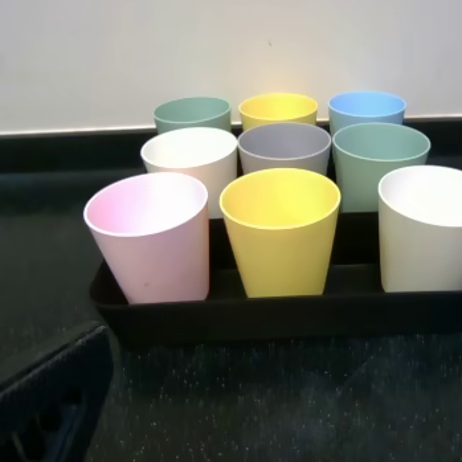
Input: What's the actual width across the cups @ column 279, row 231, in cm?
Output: 6.4
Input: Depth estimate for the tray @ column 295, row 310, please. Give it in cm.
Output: 27.1
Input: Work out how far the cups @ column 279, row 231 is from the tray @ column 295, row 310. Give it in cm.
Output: 6.1
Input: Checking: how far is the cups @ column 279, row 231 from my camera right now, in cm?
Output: 23.8
